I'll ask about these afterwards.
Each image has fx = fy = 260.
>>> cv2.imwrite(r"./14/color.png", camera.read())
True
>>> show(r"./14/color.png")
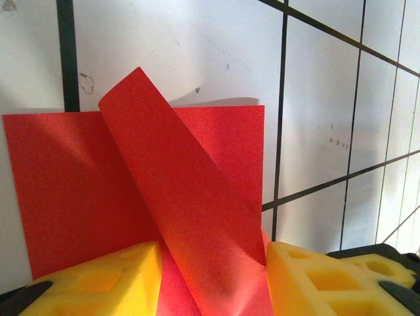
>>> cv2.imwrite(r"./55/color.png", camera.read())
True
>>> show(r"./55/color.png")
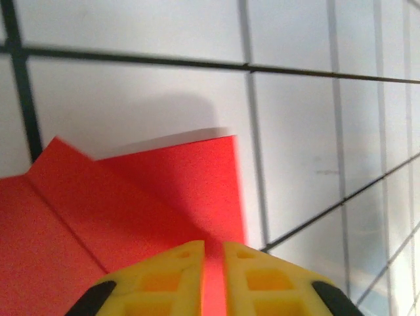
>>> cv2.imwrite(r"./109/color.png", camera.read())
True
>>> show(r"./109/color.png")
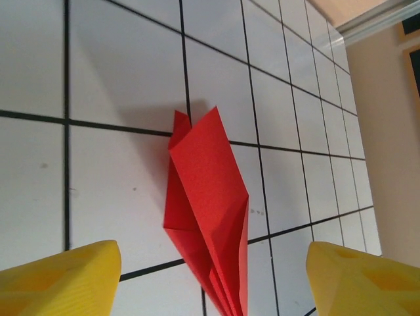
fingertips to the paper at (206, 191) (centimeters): 10.4
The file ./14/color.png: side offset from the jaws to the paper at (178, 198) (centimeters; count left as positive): 1.1
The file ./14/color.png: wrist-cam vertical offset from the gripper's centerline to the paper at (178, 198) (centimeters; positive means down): -2.7
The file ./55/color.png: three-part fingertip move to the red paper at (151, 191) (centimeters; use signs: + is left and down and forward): 2.3, -1.8, 1.3
